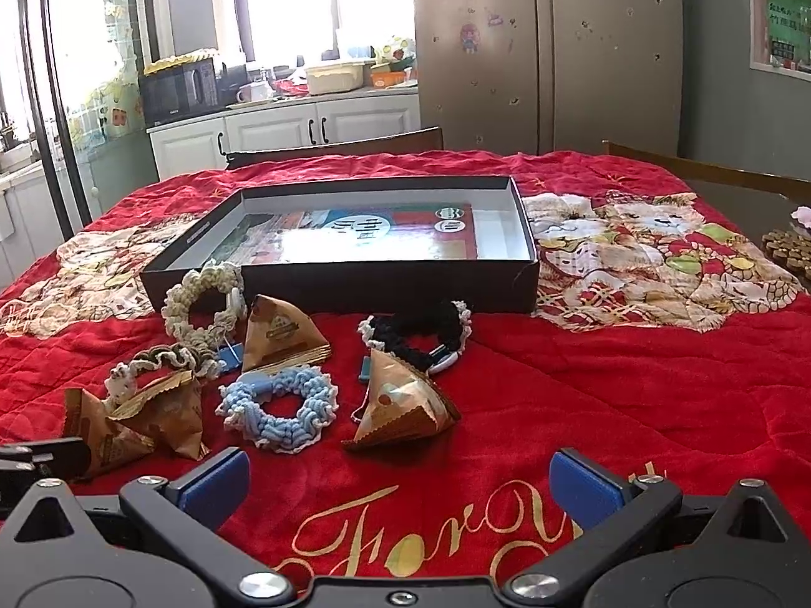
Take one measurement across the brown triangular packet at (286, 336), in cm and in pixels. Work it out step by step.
Real size ~ 5.3 cm
Edges: (246, 333), (327, 340)
Apparent size = sqrt((327 - 246)**2 + (340 - 333)**2) = 81 px
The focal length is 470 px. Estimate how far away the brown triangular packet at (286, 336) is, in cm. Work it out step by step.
Distance from the camera = focal length * real size / apparent size = 470 * 5.3 / 81 = 30.8 cm
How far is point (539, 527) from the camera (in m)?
0.181
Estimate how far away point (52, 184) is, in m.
1.477
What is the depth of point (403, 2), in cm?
181.6
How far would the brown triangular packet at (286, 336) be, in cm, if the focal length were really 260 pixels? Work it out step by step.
Distance from the camera = focal length * real size / apparent size = 260 * 5.3 / 81 = 17.0 cm
